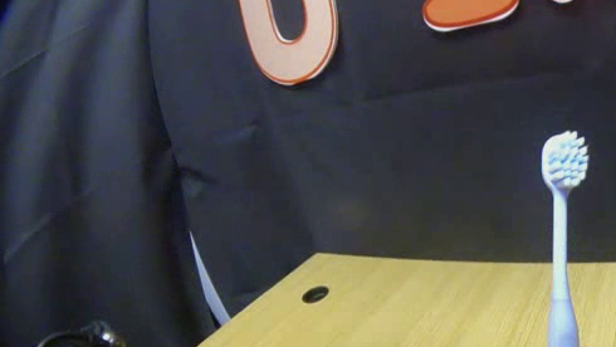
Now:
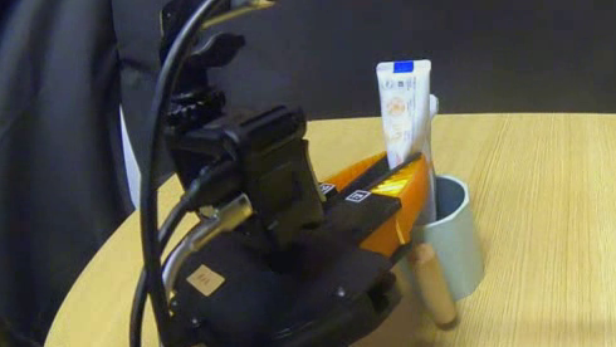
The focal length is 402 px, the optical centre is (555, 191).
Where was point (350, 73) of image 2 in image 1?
[447, 212]
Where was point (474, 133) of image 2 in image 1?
[606, 300]
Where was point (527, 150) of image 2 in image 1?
out of view
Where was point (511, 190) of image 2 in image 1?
out of view
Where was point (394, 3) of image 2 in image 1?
[495, 131]
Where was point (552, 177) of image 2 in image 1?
out of view
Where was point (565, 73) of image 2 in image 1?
out of view
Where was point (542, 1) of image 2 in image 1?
out of view
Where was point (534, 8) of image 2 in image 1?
out of view
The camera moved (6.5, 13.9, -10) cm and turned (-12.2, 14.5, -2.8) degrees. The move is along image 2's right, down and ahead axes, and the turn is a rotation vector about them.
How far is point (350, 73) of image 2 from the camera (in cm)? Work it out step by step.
Match in image 1: (447, 212)
Lens distortion: too large to triangulate
Estimated depth ≈ 59.7 cm
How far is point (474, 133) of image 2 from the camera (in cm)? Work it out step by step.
Match in image 1: (606, 300)
Lens distortion: too large to triangulate
Estimated depth ≈ 60.8 cm
